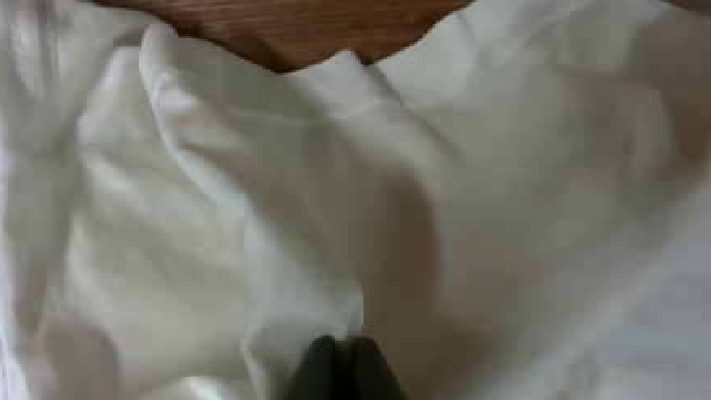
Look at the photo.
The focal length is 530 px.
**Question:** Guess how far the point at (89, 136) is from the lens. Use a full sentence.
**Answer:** In camera coordinates, the point at (89, 136) has a depth of 16.8 cm.

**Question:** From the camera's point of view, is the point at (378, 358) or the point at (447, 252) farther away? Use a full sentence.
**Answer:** Measured from the camera, the farther of the point at (447, 252) and the point at (378, 358) is the point at (447, 252).

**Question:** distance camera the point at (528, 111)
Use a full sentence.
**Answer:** Relative to the camera, the point at (528, 111) sits at a depth of 17.1 cm.

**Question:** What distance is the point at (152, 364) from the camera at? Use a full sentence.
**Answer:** The distance between the lens and the point at (152, 364) is 17.6 cm.

